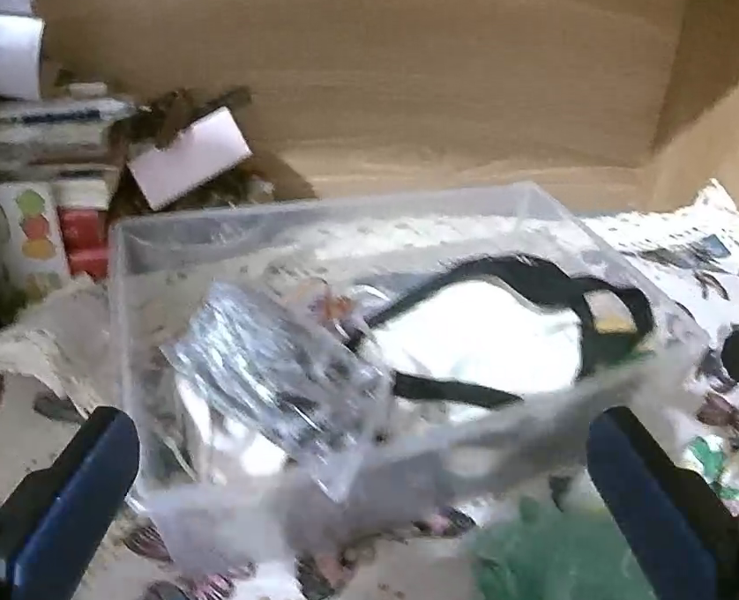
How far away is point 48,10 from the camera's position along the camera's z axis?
27.9cm

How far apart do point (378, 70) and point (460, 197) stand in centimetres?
14.1

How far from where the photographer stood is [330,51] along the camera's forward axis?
0.37m

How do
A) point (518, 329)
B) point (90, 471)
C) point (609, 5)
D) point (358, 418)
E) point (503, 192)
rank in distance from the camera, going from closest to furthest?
point (90, 471) < point (358, 418) < point (518, 329) < point (503, 192) < point (609, 5)

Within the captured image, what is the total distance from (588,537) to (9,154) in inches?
12.49

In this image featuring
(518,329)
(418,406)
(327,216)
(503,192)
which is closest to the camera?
(418,406)

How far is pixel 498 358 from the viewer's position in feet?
0.76

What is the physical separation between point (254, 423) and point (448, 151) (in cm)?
34.5

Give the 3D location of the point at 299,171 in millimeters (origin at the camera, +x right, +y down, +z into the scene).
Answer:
(-55, -101, 417)

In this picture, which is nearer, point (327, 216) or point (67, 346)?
point (67, 346)

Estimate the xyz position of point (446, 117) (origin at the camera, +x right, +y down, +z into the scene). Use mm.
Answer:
(65, -151, 430)

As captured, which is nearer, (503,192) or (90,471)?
(90,471)

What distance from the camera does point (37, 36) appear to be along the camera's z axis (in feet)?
0.65

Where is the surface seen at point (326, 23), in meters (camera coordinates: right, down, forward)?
(-0.031, -0.199, 0.354)

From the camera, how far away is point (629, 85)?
0.46 meters

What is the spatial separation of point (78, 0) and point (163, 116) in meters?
0.12

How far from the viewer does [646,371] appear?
214 millimetres

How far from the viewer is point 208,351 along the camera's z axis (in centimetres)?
17.9

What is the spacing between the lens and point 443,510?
22.5 cm

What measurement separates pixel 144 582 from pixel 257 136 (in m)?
0.32

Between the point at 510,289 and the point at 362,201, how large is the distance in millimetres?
100

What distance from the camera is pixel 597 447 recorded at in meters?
0.10

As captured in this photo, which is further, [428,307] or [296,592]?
[428,307]
